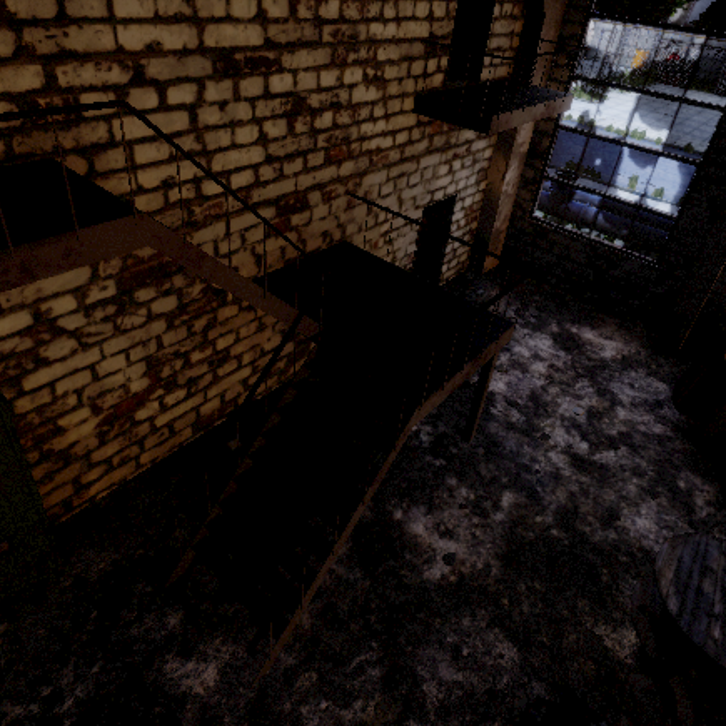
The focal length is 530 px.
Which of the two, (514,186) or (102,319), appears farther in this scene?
(514,186)

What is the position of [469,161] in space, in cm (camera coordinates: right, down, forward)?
(211, -402, 1012)

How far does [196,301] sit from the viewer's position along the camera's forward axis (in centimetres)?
656

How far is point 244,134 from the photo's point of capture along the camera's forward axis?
5830 mm

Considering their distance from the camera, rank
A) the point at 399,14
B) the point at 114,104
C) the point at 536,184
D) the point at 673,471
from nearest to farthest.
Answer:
the point at 114,104 → the point at 399,14 → the point at 673,471 → the point at 536,184

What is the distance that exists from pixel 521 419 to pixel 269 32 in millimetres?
6634

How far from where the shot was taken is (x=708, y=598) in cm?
589

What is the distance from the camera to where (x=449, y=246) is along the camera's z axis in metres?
11.2

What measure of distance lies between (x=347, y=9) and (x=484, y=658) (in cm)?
746

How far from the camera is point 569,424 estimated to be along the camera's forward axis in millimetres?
8797

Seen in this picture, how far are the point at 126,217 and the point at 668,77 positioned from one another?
51.0m

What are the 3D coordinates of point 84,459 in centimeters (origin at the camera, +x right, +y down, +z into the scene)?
(-326, 109, 649)

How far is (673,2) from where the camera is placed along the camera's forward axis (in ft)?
147

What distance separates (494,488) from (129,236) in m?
5.85

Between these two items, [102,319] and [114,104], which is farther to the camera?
[102,319]

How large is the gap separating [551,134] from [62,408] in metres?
10.0

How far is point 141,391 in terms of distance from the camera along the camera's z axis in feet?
21.7

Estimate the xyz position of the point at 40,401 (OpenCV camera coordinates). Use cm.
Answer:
(-332, 36, 565)

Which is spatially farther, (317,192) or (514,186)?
(514,186)

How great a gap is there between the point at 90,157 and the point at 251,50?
2.04 metres

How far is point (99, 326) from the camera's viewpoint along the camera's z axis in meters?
5.71

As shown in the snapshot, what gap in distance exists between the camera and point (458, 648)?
19.6 feet

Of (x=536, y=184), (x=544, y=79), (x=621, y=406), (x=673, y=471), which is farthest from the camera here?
(x=536, y=184)
